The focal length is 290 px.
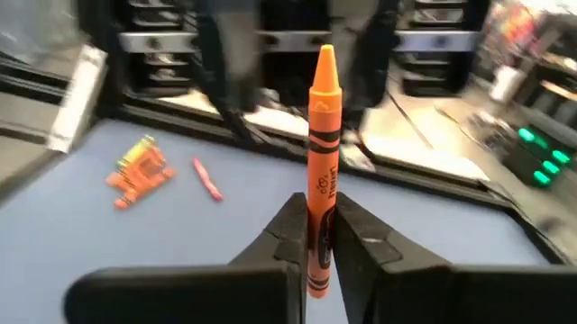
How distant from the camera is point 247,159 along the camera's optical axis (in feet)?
1.52

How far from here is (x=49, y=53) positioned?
7.519 ft

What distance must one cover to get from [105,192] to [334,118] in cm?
34.5

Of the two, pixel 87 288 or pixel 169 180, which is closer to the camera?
pixel 87 288

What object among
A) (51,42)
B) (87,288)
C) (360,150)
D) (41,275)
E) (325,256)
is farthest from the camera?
(51,42)

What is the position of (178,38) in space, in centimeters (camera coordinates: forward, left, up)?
(14.5, 5.4, 6.1)

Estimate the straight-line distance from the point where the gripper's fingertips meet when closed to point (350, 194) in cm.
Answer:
36.2

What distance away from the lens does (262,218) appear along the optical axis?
368mm

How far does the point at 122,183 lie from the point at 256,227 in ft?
0.56

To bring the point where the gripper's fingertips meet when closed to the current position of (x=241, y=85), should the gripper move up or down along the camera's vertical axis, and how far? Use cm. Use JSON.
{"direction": "up", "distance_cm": 5.4}

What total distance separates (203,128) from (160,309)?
46.8 centimetres

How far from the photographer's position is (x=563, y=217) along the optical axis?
2417 mm

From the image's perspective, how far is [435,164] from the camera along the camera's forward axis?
602 mm

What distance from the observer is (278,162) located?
1.578 feet

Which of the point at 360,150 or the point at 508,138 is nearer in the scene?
the point at 360,150

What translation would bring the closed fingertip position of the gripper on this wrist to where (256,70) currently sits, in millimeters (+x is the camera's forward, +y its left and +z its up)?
(29, 25, 61)

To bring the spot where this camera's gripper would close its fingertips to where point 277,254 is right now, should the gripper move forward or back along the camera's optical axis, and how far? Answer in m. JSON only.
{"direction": "back", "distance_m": 0.046}

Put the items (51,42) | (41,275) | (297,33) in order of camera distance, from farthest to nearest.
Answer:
(51,42)
(41,275)
(297,33)

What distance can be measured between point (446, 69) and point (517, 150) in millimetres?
3623

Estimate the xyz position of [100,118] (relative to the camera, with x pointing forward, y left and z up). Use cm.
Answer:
(44.9, 28.8, 6.5)

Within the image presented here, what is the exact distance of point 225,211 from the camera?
0.36 m

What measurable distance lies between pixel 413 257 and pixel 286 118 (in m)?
0.56

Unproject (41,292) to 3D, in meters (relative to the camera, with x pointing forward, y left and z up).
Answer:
(0.236, 0.200, -0.107)

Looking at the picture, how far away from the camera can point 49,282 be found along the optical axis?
24.3 centimetres

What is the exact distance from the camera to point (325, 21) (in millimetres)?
135

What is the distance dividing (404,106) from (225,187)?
3890mm

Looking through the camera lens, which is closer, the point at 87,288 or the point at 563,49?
the point at 87,288
